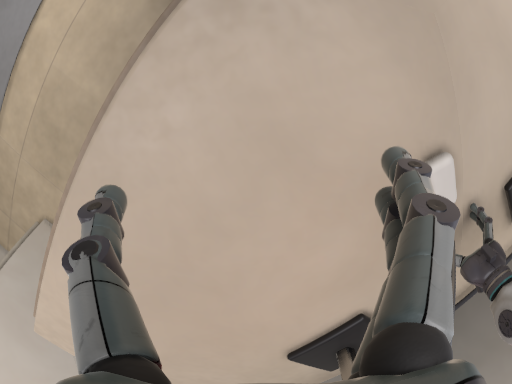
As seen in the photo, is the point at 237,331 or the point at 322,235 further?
the point at 237,331

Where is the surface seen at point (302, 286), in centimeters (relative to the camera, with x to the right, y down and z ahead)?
(9.3, 18.9, 50.0)

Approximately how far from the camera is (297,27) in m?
0.28

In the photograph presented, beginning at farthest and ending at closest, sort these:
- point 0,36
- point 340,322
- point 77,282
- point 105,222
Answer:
point 0,36, point 340,322, point 105,222, point 77,282

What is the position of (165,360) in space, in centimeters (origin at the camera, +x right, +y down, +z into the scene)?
(-28.4, 53.0, 68.0)

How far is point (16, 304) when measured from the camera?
0.84 metres

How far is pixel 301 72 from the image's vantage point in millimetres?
309

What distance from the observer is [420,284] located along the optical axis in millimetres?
45

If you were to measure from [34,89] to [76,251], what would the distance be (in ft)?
4.77

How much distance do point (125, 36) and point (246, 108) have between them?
923mm

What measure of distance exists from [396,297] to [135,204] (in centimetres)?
41.8

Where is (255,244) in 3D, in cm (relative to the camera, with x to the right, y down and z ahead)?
(-0.1, 8.9, 44.2)

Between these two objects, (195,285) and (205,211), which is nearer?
(205,211)

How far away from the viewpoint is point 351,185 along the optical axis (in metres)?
0.39

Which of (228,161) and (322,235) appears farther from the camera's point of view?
(322,235)

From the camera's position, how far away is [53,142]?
1.07 m

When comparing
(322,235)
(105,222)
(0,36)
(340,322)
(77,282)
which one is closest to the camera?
(77,282)

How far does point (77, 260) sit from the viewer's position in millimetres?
71

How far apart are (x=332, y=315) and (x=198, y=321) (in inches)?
12.41

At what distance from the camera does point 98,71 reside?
0.93 m

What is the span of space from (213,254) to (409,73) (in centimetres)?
42.9

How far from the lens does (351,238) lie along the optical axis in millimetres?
442

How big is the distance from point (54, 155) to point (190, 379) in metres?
1.25
